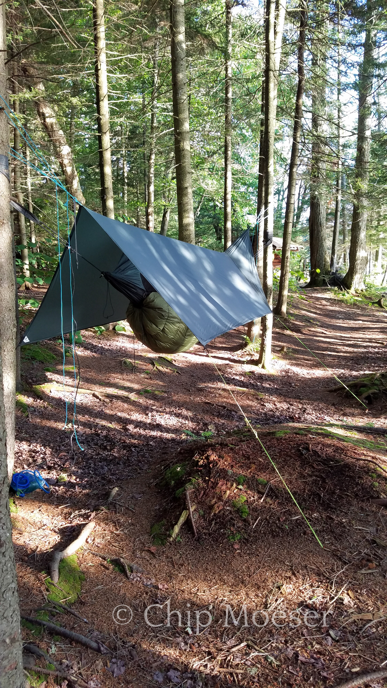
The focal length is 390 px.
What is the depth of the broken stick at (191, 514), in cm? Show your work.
Edges: (185, 490), (195, 538)
Real size: about 37.0 cm
Size in pixels = sqrt((195 - 185)^2 + (538 - 490)^2) = 49 px
Depth = focal length * real size / size in pixels = 390 * 37.0 / 49 = 294.5 cm
